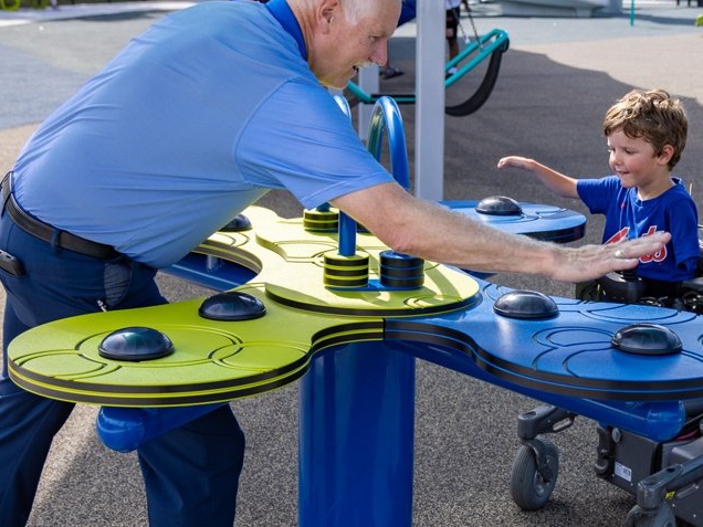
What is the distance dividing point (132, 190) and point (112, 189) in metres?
0.04

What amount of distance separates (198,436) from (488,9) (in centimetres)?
3097

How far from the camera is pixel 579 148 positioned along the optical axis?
11016 mm

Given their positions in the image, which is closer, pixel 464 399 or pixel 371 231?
pixel 371 231

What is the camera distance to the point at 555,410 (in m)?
3.94

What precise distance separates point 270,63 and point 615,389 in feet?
3.18

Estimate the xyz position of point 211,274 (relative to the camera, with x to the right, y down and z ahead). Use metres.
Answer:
(-0.40, 0.03, 3.75)

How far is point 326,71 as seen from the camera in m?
2.95

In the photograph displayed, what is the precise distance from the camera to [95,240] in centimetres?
296

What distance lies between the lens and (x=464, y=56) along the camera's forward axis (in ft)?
36.4

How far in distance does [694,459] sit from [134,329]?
1523mm

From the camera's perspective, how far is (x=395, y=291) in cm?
318

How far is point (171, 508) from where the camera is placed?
2932mm

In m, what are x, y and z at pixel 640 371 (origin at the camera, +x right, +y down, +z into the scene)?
(0.59, 0.22, 2.61)

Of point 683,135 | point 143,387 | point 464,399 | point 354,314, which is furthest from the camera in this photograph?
point 464,399

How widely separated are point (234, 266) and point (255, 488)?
84cm

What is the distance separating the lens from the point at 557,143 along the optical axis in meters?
11.4

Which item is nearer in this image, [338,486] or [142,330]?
[142,330]

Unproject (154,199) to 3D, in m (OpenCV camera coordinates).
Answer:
(-0.43, -0.14, 2.85)

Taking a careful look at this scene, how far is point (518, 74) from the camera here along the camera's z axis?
17455 millimetres

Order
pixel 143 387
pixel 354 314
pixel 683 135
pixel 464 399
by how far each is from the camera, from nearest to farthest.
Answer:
1. pixel 143 387
2. pixel 354 314
3. pixel 683 135
4. pixel 464 399

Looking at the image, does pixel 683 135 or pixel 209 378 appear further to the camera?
pixel 683 135

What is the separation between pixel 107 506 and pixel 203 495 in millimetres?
1324
